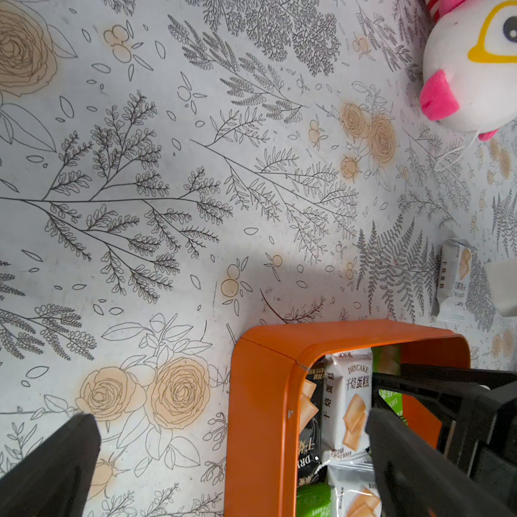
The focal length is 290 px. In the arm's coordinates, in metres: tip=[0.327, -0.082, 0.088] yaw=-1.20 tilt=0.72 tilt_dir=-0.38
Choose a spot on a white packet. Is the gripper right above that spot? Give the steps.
White packet: at (346, 404)
Going straight down, the gripper lands at: (154, 360)
Error right in the image ≈ 0.115 m
Error up in the image ≈ -0.034 m
Image right, in the arm's axes = (cos(yaw), sin(yaw)) = (cos(-1.20), sin(-1.20)) = (0.362, -0.932)
Image up, in the arm's axes = (-sin(yaw), cos(yaw)) = (0.932, 0.362)
Move = error right × image right + error up × image up = 0.115 × (0.362, -0.932) + (-0.034) × (0.932, 0.362) = (0.010, -0.119) m
Goal = tip + move = (0.327, -0.082) + (0.010, -0.119) = (0.337, -0.201) m
Distance to move = √(0.010² + (-0.119)²) = 0.119 m
Lined up (within 0.02 m)? 0.119 ≥ 0.02, so no
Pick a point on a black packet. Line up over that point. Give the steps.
Black packet: at (312, 433)
Going straight down, the gripper lands at: (154, 360)
Error right in the image ≈ 0.087 m
Error up in the image ≈ -0.046 m
Image right, in the arm's axes = (cos(yaw), sin(yaw)) = (cos(-1.20), sin(-1.20)) = (0.362, -0.932)
Image up, in the arm's axes = (-sin(yaw), cos(yaw)) = (0.932, 0.362)
Move = error right × image right + error up × image up = 0.087 × (0.362, -0.932) + (-0.046) × (0.932, 0.362) = (-0.011, -0.098) m
Goal = tip + move = (0.327, -0.082) + (-0.011, -0.098) = (0.316, -0.180) m
Distance to move = √((-0.011)² + (-0.098)²) = 0.099 m
Lined up before the move (within 0.02 m)? 0.099 ≥ 0.02, so no
